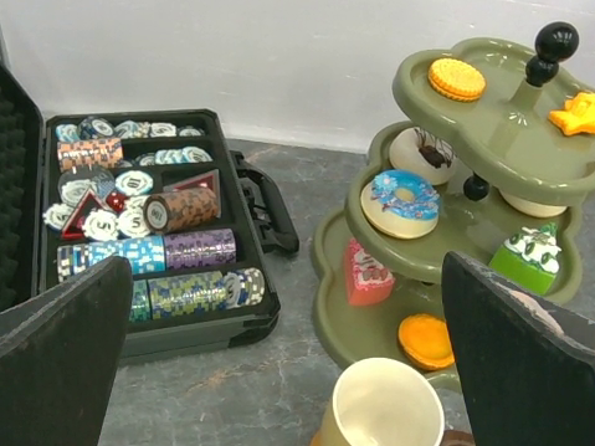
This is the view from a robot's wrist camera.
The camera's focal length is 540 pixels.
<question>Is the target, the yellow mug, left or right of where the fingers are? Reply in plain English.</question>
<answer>Compared with the jaws, the yellow mug is off to the right.</answer>
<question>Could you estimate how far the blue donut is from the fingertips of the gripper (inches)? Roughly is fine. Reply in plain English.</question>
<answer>The distance from the fingertips to the blue donut is 13 inches.</answer>
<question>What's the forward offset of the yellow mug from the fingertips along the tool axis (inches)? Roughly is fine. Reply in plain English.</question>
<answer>Along the tool axis, the yellow mug sits beyond the tool tip by 2 inches.</answer>
